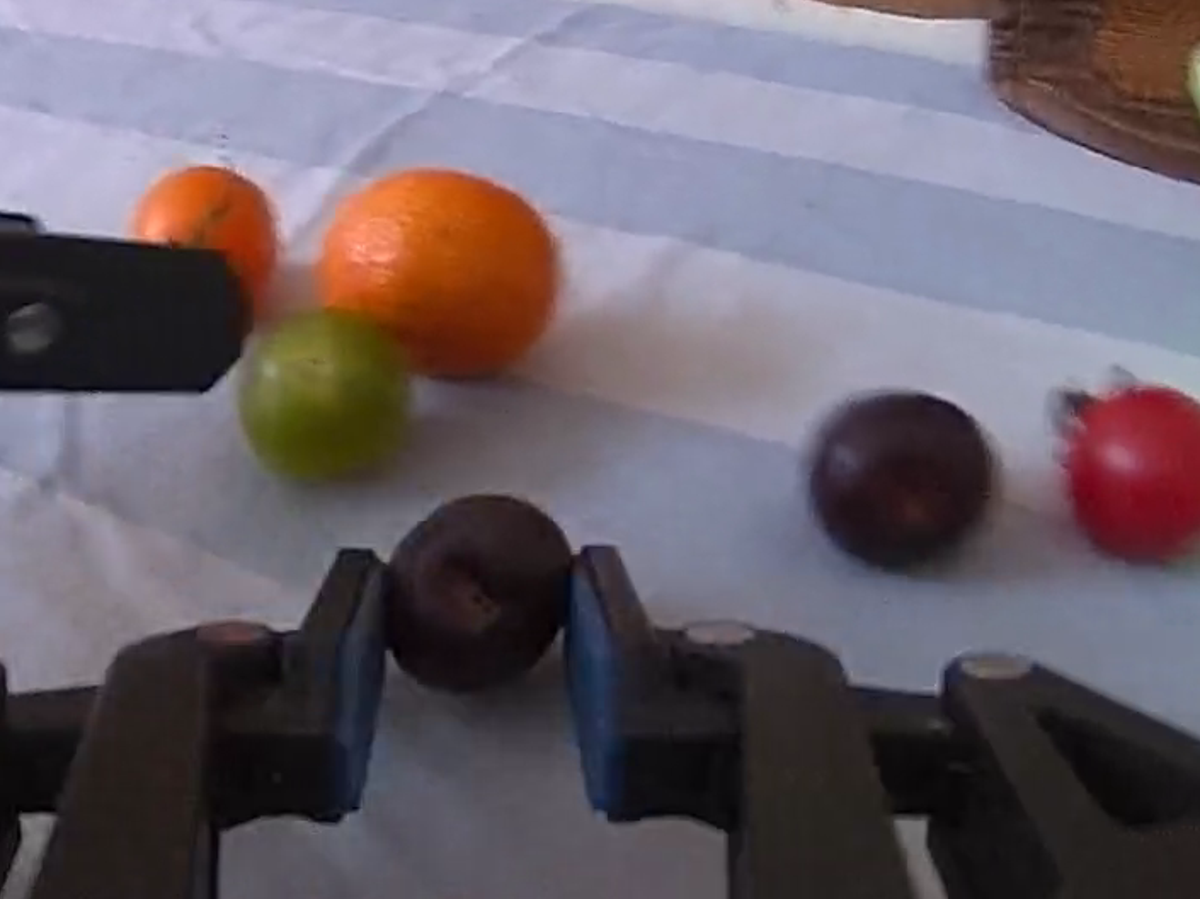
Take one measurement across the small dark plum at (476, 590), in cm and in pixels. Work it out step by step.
Actual span ≈ 2.3 cm
Edge pixels: (463, 695), (489, 494)
Span in the image = √((489 − 463)² + (695 − 494)²) = 203 px
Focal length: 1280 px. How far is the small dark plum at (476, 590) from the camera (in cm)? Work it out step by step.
Distance from the camera = focal length × actual span ÷ span in the image = 1280 × 2.3 ÷ 203 = 14.5 cm
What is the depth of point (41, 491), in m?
0.201
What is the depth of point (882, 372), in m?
0.228
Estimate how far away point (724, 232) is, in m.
0.276
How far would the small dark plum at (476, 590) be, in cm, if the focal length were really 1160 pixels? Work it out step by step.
Distance from the camera = focal length × actual span ÷ span in the image = 1160 × 2.3 ÷ 203 = 13.1 cm
